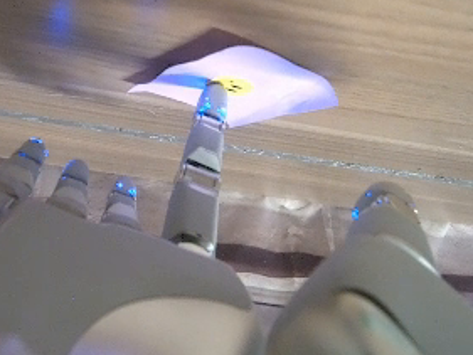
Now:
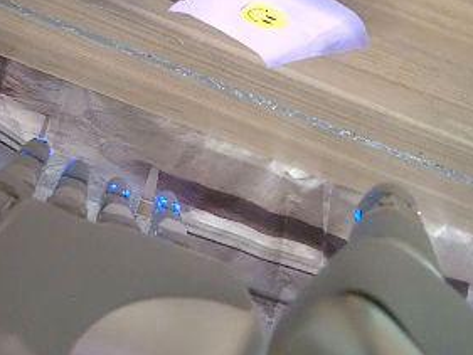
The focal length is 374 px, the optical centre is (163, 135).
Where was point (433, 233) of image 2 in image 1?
[435, 230]
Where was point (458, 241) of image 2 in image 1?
[464, 235]
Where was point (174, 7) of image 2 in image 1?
[136, 88]
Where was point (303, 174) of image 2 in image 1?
[299, 203]
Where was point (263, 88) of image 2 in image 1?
[246, 139]
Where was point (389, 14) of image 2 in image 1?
[376, 54]
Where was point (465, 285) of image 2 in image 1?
out of view
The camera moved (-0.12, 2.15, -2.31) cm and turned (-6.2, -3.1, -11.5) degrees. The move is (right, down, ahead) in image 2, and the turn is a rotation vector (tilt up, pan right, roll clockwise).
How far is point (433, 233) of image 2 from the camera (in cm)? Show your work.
In image 1: (435, 230)
Lens distortion: small, but non-square pixels can throw off triangulation
Depth ~ 62.1 cm
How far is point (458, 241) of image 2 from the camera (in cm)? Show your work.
In image 1: (464, 235)
Lens distortion: small, but non-square pixels can throw off triangulation
Depth ~ 62.4 cm
